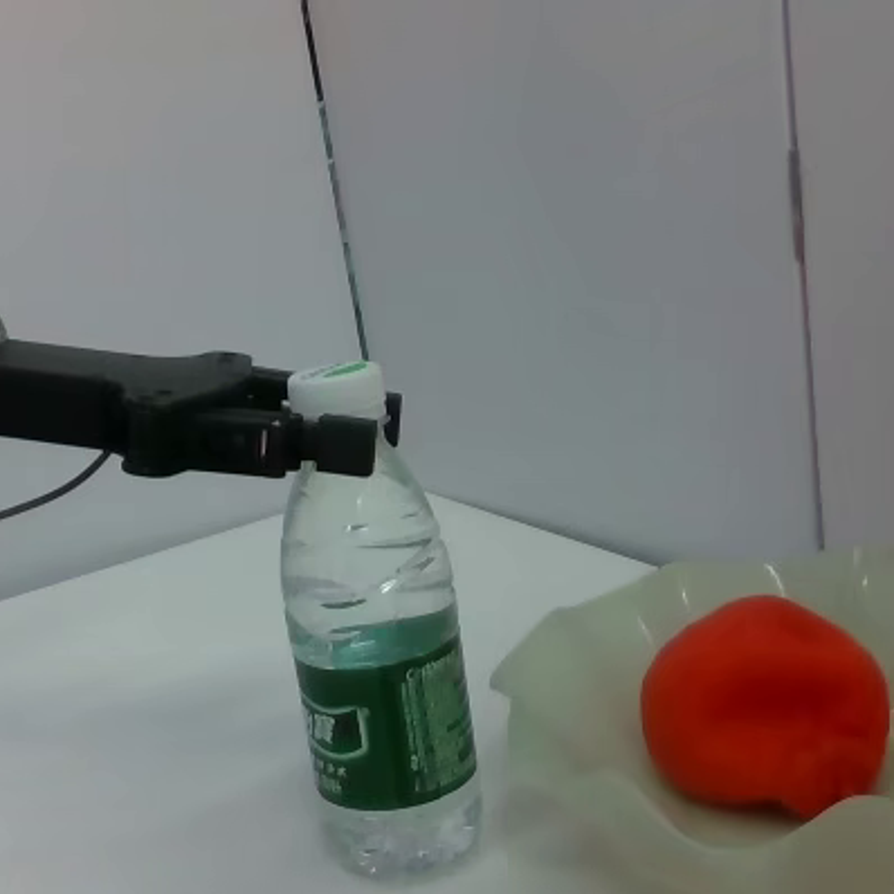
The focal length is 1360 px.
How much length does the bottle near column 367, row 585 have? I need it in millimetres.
About 144 mm.

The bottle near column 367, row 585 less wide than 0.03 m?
no

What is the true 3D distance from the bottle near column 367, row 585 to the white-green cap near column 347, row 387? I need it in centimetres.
It's about 6.6 cm.

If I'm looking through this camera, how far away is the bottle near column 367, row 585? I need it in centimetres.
45.4 cm.

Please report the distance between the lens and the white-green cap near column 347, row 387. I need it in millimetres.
It's 447 mm away.

